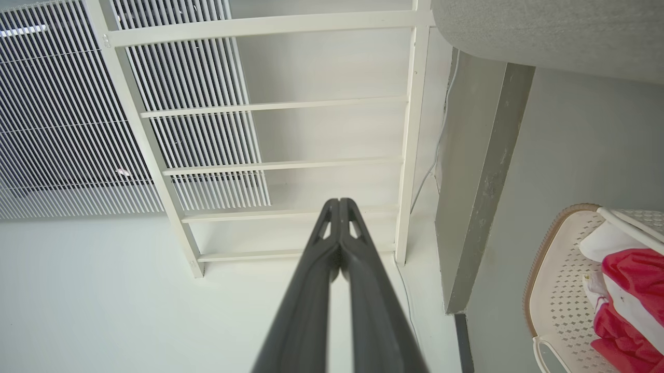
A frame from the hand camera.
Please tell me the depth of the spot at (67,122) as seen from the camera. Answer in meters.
0.869 m.
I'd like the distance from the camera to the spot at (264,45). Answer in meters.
0.868 m.
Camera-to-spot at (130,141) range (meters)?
0.918 m.
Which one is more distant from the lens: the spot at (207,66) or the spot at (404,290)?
The spot at (404,290).
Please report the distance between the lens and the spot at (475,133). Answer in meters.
0.719 m.
